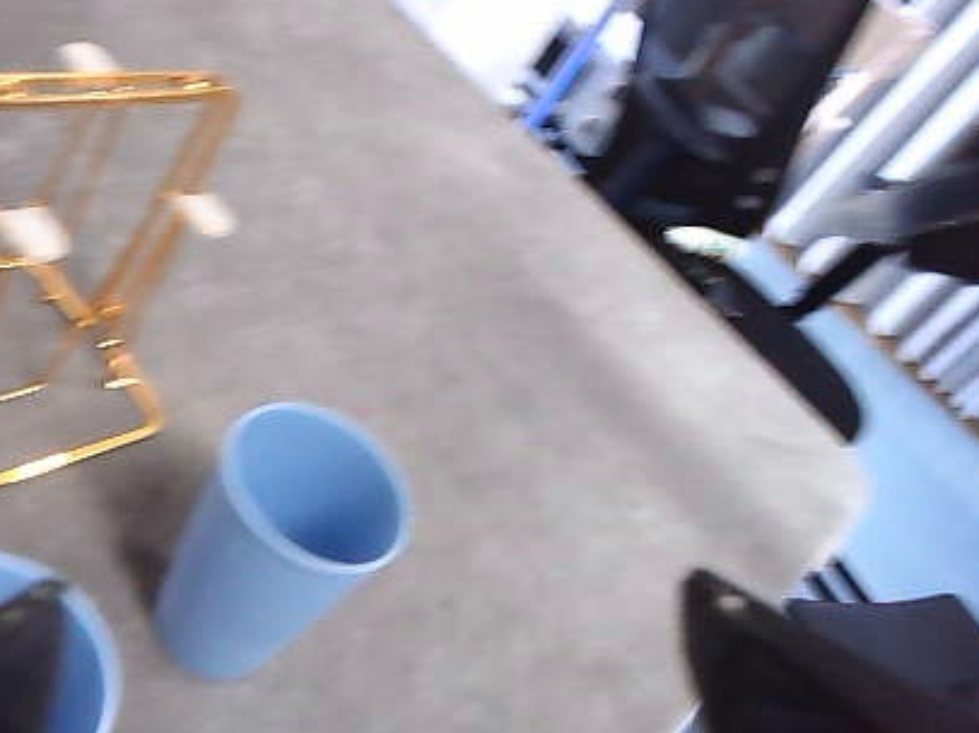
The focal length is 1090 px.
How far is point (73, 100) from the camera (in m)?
0.400
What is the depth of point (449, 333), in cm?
76.1
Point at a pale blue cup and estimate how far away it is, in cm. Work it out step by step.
Location: (300, 514)
Edge pixels: (155, 619), (376, 440)
Size in the image = sqrt((376 - 155)^2 + (619 - 440)^2) = 284 px
True size: about 12.3 cm
Depth = focal length * true size / size in the image = 1090 * 12.3 / 284 = 47.2 cm
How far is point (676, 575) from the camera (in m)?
0.703
